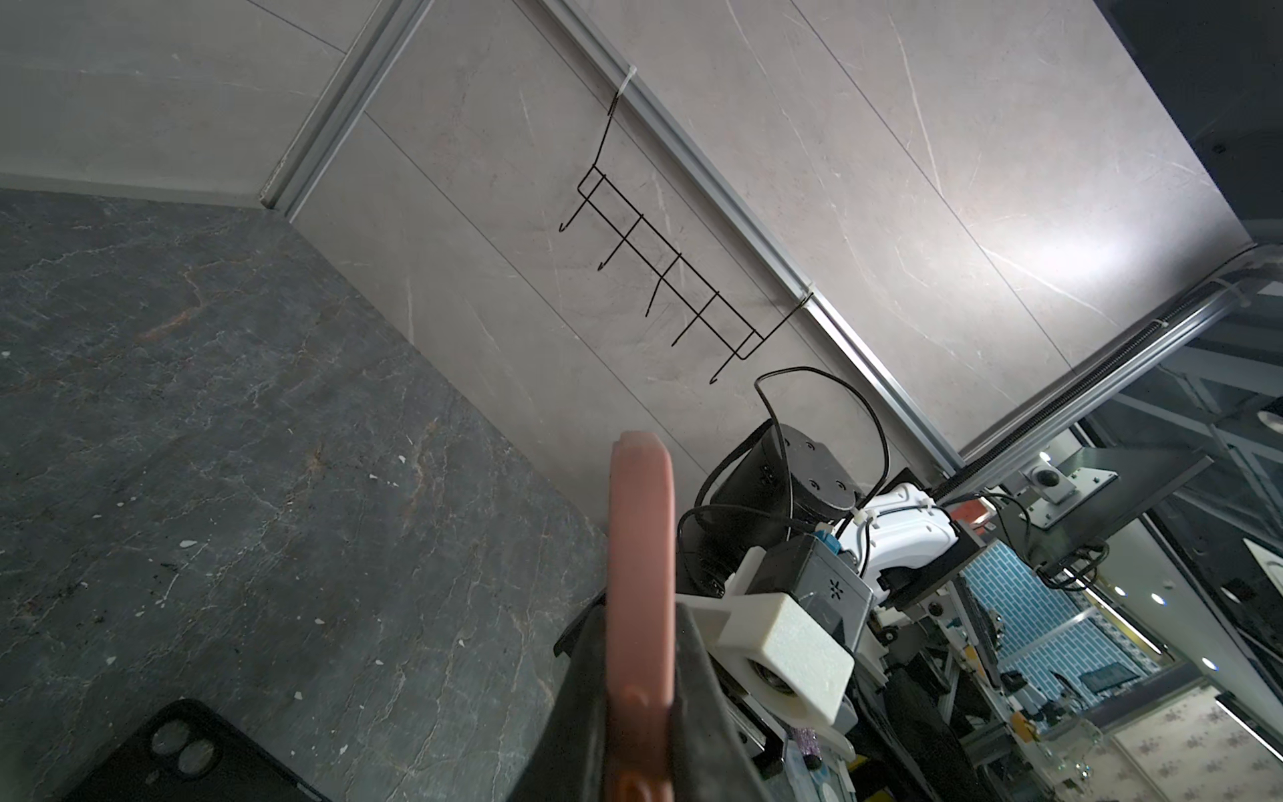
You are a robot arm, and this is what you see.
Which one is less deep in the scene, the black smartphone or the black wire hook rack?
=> the black smartphone
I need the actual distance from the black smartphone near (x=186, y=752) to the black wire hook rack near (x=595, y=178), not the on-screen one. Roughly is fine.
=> 656 mm
